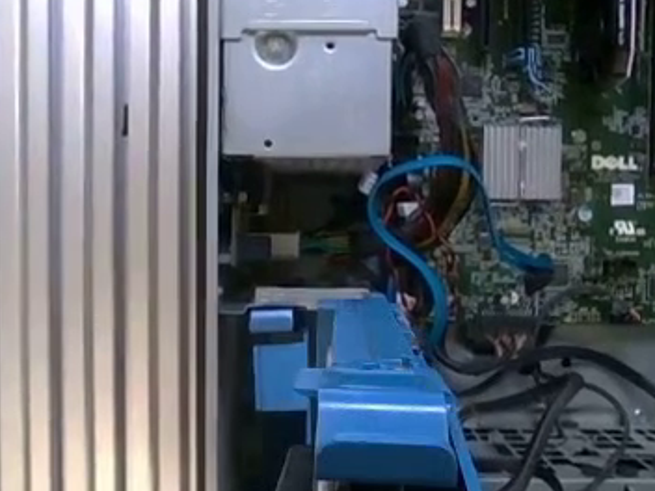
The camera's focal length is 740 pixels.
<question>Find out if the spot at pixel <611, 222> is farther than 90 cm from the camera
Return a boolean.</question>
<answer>False</answer>
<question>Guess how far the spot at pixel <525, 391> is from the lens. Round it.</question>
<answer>43 cm.</answer>
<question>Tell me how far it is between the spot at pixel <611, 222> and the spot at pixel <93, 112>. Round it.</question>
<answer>31 cm.</answer>
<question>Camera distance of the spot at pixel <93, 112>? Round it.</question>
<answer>43 cm.</answer>
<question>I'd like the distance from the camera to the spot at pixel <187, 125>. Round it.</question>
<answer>43 cm.</answer>
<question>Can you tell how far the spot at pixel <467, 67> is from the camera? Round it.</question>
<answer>42 cm.</answer>
